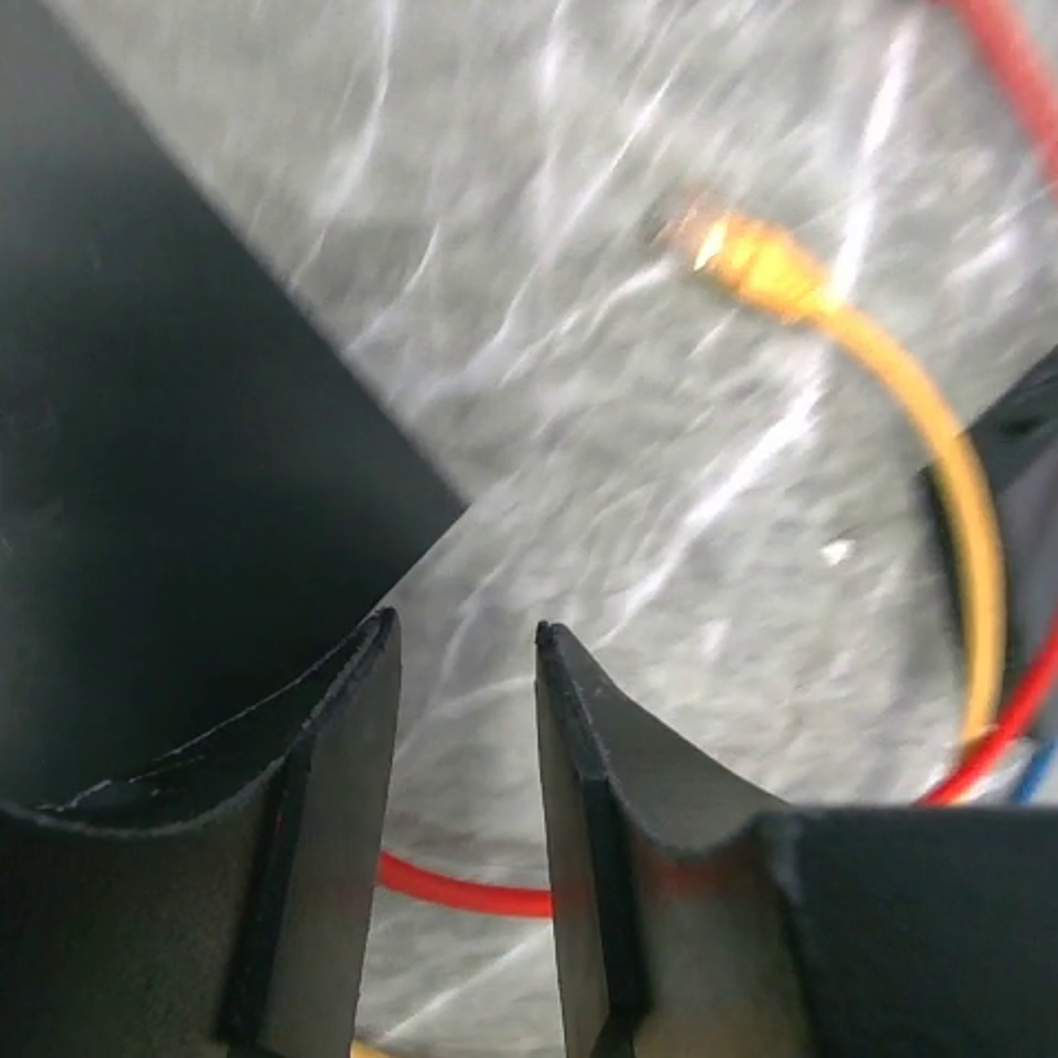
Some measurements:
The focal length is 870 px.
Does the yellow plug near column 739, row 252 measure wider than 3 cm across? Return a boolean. false
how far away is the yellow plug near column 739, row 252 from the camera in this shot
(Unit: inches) 7.2 in
